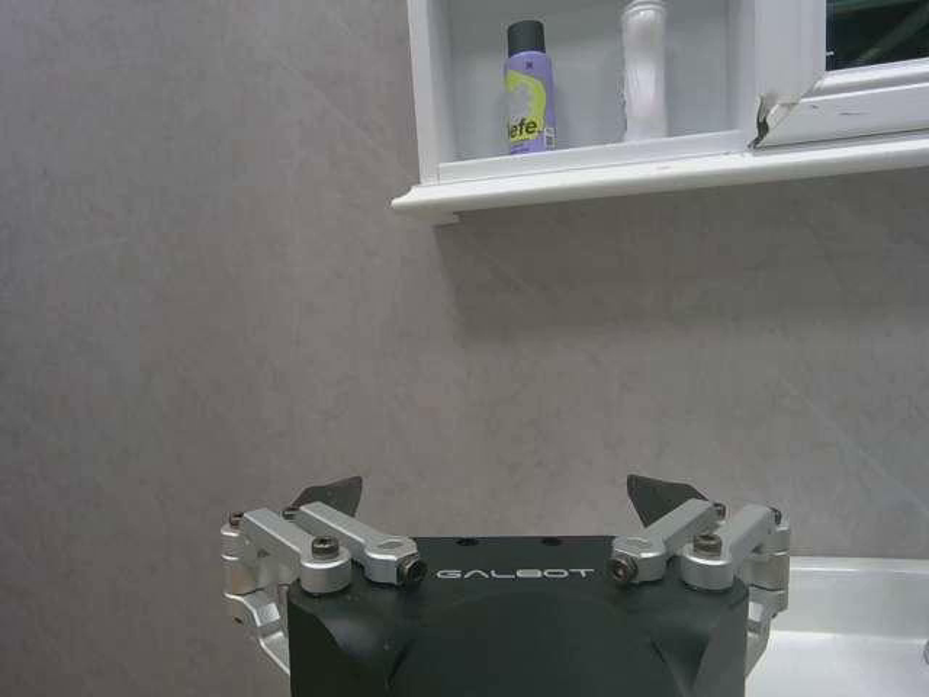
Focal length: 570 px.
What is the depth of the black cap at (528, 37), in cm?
48.9
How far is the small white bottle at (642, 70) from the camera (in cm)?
47.3
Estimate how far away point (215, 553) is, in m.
0.74
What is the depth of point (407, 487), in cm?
65.0
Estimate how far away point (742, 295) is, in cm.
54.8
